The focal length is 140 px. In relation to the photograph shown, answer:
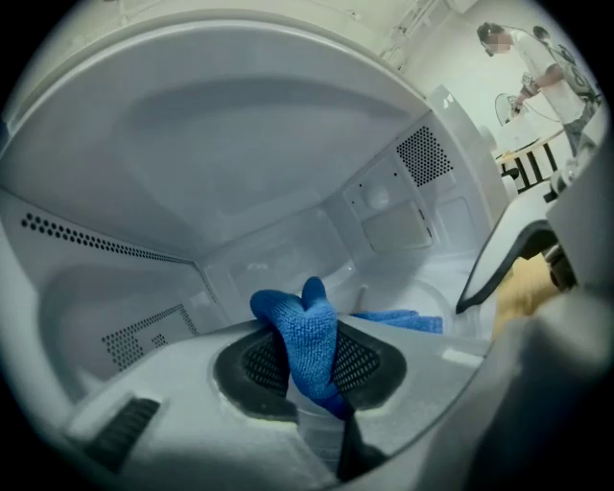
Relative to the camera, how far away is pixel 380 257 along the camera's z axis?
24.0 cm

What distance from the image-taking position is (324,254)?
12.43 inches

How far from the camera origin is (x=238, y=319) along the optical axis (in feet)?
0.773

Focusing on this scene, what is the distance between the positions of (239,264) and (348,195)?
23.8 centimetres

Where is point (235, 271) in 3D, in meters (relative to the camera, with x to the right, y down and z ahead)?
(-0.132, 0.052, 0.251)

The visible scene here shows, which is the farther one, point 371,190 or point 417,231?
point 371,190

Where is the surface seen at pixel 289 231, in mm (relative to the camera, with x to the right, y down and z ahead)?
(-35, -25, 298)

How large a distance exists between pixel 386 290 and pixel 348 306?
2.36 inches

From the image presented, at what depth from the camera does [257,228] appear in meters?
0.262

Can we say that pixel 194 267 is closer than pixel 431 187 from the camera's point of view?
No

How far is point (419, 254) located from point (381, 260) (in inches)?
2.81

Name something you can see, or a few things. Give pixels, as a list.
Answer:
- blue cloth [307, 337]
- person [528, 58]
- glass turntable plate [436, 292]

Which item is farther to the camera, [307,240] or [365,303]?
[307,240]

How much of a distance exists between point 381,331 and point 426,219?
16.5 cm

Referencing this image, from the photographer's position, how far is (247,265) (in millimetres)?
261

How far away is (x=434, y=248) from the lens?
154 mm

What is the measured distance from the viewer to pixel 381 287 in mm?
202

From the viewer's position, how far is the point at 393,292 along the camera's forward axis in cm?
17.7
